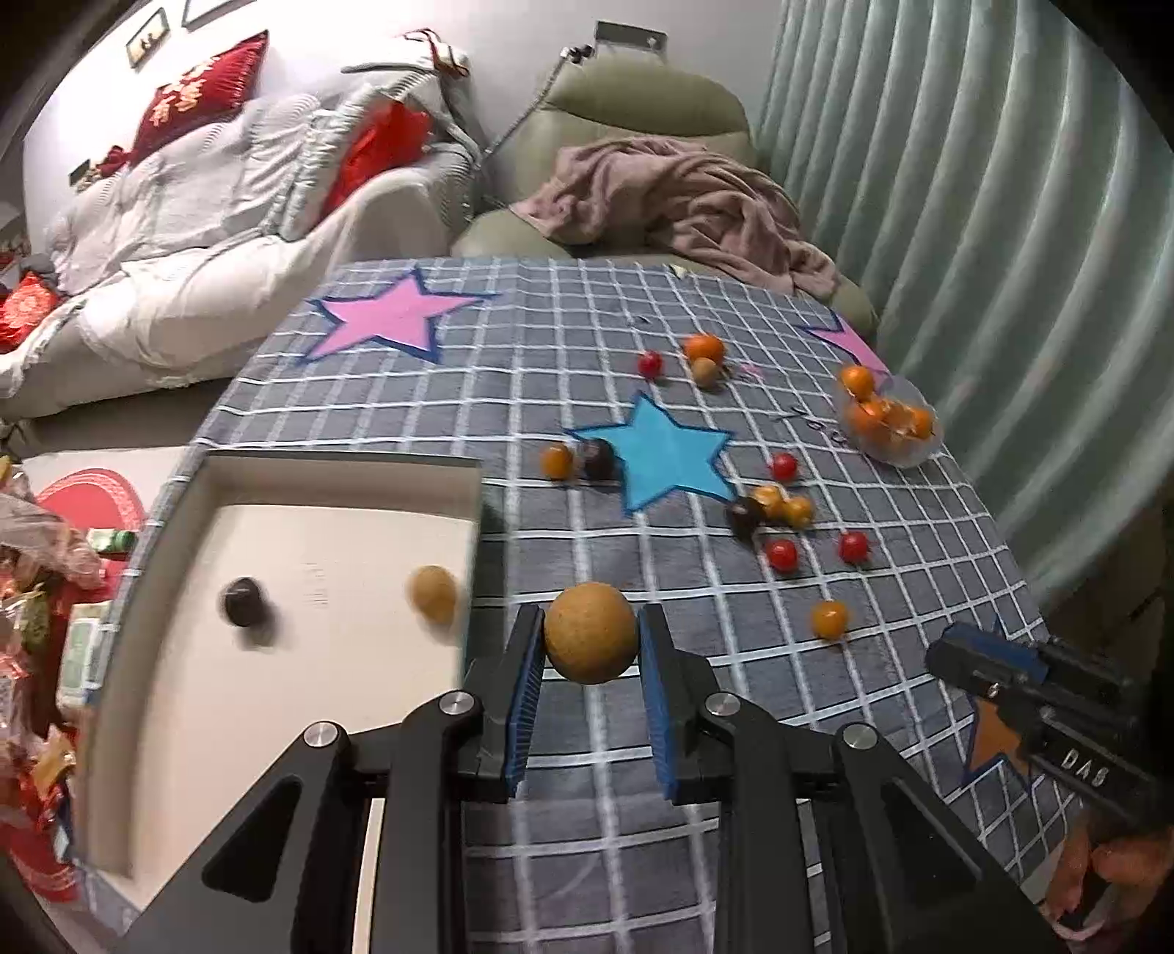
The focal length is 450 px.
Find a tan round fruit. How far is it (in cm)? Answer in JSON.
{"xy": [588, 630], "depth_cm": 10.7}
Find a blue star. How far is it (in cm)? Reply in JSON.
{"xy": [666, 455], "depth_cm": 32.5}
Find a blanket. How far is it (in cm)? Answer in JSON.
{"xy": [637, 190], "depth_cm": 77.7}
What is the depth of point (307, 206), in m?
0.766
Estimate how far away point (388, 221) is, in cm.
71.4
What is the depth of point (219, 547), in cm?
21.7
